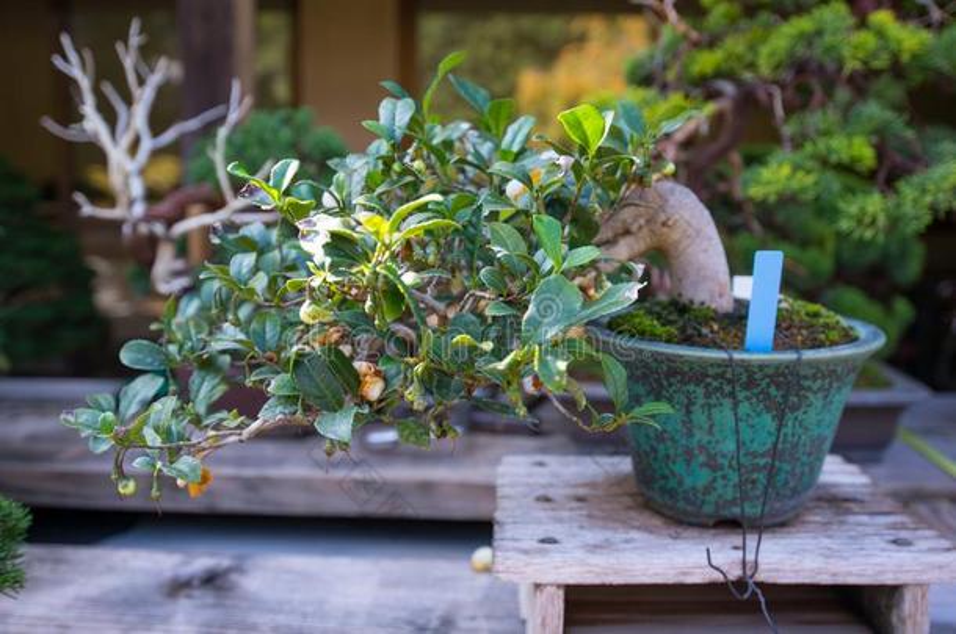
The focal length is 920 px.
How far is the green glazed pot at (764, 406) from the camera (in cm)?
85.3
